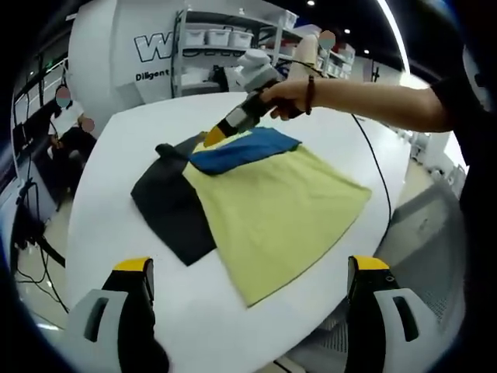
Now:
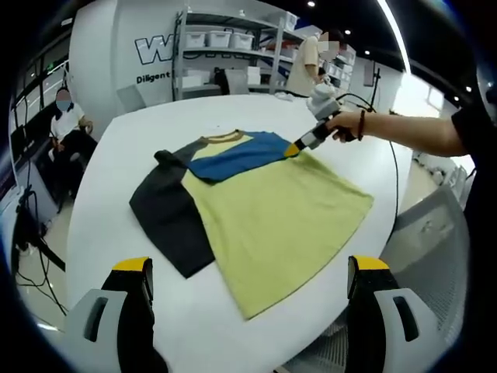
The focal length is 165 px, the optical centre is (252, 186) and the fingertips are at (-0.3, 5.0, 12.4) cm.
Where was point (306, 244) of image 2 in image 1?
[305, 233]
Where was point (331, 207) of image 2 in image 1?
[329, 199]
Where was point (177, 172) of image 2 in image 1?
[178, 164]
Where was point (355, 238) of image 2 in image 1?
[353, 228]
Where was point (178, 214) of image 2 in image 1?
[180, 205]
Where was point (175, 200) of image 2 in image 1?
[177, 191]
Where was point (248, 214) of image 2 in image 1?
[249, 205]
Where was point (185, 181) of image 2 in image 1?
[186, 173]
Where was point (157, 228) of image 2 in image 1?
[159, 219]
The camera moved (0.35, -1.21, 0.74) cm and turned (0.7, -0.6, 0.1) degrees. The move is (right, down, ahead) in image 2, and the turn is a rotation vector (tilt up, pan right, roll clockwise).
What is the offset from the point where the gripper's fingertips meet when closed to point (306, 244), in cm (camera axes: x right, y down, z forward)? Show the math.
In image 1: (305, 233)
Lens distortion: small
Corrected for the turn = (305, 233) rotated by (-0.7, 0.6, -0.1) degrees = (307, 235)
Disparity in y = 235 - 244 = -9 px, too small to triangulate
Depth by eye ≈ 23.2 cm
Right of the camera ≈ 8.3 cm
Down from the camera ≈ 8.8 cm
From the fingertips = (right, down, depth) - fingertips = (8.3, 8.8, 23.2) - (-0.3, 5.0, 12.4) = (8.6, 3.8, 10.8) cm
Between the fingers? no
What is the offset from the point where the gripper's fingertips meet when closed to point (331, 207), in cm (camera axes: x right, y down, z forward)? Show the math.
In image 1: (329, 199)
Lens distortion: small
Corrected for the turn = (329, 199) rotated by (-0.7, 0.6, -0.1) degrees = (331, 201)
Disparity in y = 201 - 207 = -6 px, too small to triangulate
Depth by eye ≈ 29.6 cm
Right of the camera ≈ 15.5 cm
Down from the camera ≈ 4.2 cm
From the fingertips = (right, down, depth) - fingertips = (15.5, 4.2, 29.6) - (-0.3, 5.0, 12.4) = (15.8, -0.8, 17.2) cm
Between the fingers? no
